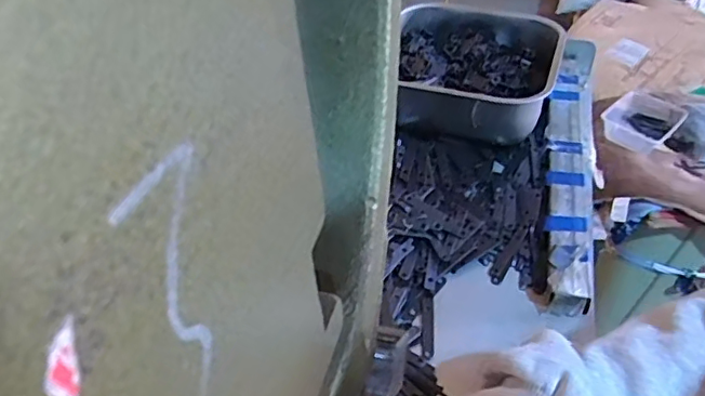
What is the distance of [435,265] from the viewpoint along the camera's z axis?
1.564ft

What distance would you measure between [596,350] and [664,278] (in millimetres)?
821

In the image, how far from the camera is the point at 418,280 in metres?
0.466

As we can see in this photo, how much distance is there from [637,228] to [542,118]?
0.511m

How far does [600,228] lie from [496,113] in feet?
1.825

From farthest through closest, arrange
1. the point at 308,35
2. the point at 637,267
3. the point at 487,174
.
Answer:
1. the point at 637,267
2. the point at 487,174
3. the point at 308,35

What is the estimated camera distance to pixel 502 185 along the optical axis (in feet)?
1.789

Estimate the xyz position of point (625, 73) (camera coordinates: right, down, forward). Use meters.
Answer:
(0.844, -0.385, 1.884)

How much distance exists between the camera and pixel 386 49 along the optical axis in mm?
169

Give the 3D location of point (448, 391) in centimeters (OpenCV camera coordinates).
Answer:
(6.3, 12.6, 39.8)

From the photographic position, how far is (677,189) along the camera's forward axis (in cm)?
93.3

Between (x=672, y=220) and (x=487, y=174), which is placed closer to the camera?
(x=487, y=174)

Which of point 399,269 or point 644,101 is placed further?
point 644,101

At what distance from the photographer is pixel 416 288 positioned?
1.515 feet

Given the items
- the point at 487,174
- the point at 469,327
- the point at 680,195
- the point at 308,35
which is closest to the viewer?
the point at 308,35

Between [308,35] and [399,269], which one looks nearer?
[308,35]

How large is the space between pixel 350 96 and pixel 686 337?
236mm

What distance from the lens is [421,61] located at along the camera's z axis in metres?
0.627

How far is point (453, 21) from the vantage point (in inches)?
26.64

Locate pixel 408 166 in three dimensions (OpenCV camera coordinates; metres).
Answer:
(0.051, -0.028, 0.558)

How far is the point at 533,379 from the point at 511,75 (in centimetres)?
39.7

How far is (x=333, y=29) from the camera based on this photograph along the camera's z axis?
6.71 inches

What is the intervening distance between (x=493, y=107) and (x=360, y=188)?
388mm
